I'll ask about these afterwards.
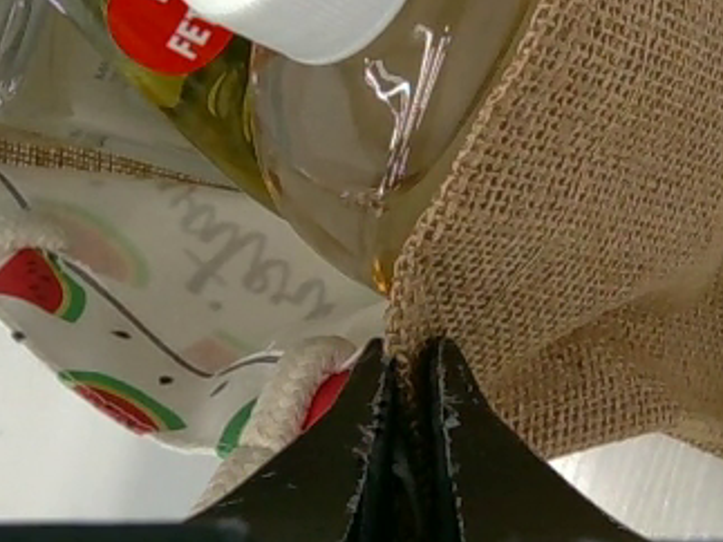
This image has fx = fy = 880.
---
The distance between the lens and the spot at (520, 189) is 116 mm.
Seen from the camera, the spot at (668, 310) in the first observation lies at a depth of 174 mm.
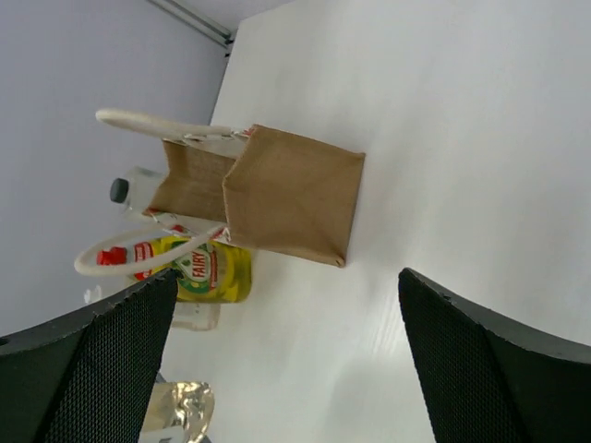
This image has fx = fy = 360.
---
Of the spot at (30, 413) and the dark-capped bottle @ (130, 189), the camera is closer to the spot at (30, 413).
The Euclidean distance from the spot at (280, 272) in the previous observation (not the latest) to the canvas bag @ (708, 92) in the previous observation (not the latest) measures 131 mm.
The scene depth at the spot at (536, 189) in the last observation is 295 mm.
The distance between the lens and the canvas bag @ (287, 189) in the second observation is 381 mm.
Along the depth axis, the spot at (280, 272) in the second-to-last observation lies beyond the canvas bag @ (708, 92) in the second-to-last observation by 102 mm.
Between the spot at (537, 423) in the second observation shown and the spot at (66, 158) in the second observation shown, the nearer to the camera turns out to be the spot at (537, 423) in the second observation shown.
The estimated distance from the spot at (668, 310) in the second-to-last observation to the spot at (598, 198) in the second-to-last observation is 57 mm.
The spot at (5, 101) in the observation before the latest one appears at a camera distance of 177 mm.
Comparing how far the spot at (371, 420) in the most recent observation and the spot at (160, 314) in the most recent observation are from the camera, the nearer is the spot at (160, 314) in the most recent observation.
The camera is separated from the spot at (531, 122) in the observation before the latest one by 112 mm.
